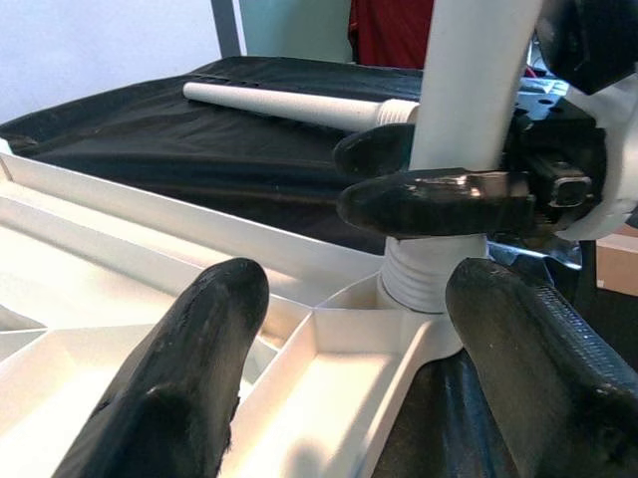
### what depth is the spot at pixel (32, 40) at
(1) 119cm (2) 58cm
2

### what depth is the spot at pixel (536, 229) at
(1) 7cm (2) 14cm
2

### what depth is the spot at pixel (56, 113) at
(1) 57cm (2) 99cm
1

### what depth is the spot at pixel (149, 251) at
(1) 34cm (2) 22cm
2

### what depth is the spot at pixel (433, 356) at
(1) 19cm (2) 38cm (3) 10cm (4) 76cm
1

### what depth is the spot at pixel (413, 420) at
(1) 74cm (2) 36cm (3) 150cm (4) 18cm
4

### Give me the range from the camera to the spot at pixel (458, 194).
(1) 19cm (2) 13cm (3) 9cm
2

